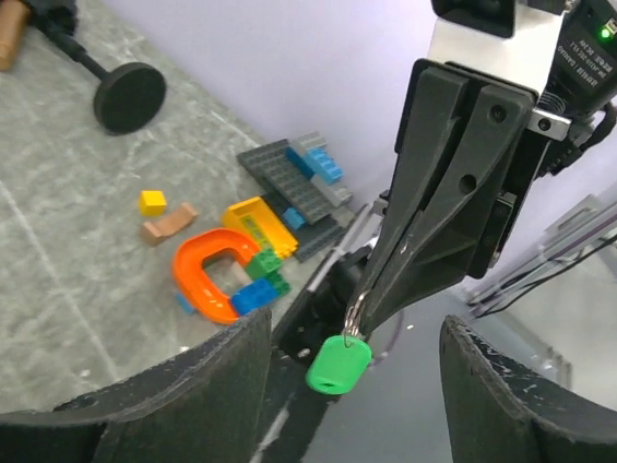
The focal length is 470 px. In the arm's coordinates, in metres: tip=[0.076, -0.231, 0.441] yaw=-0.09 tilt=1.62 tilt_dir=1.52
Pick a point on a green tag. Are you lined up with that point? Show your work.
Green tag: pixel (342, 363)
Where the gripper would land if it went straight down: below the picture
Error right in the picture ≈ 0.029 m
Error up in the picture ≈ 0.023 m
Picture right, in the arm's axes = (cos(yaw), sin(yaw)) = (cos(-0.09), sin(-0.09)) = (0.996, -0.090)
Picture up, in the arm's axes = (-sin(yaw), cos(yaw)) = (0.090, 0.996)
Move = error right × picture right + error up × picture up = 0.029 × (0.996, -0.090) + 0.023 × (0.090, 0.996) = (0.031, 0.020) m
New position = tip + move = (0.076, -0.231) + (0.031, 0.020) = (0.107, -0.211) m
Distance to move = √(0.031² + 0.020²) = 0.037 m
Lined up (within 0.02 m)? 0.037 ≥ 0.02, so no
